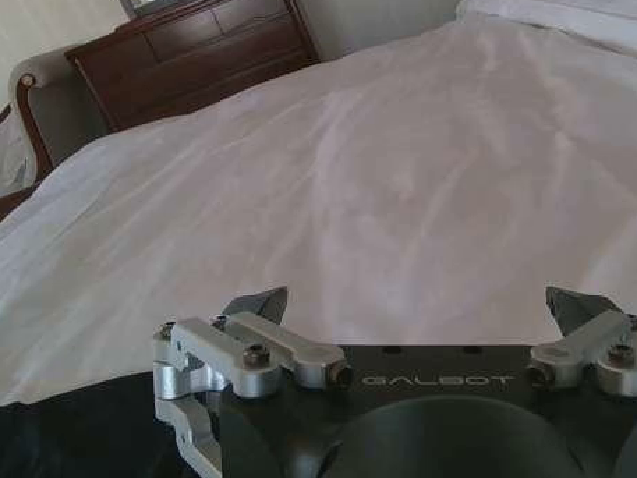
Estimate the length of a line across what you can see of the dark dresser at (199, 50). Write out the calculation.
Physical size ≈ 112.5 cm
Edges: (92, 93), (298, 12)
Size in the image = √((298 − 92)² + (93 − 12)²) = 221 px
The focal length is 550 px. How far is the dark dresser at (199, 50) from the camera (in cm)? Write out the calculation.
Depth = focal length × physical size / size in the image = 550 × 112.5 / 221 = 280.0 cm
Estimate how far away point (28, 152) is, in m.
2.591
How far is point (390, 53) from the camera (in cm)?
120.2
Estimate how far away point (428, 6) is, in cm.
324.5
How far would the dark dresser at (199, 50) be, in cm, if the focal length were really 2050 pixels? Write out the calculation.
Depth = focal length × physical size / size in the image = 2050 × 112.5 / 221 = 1043.6 cm
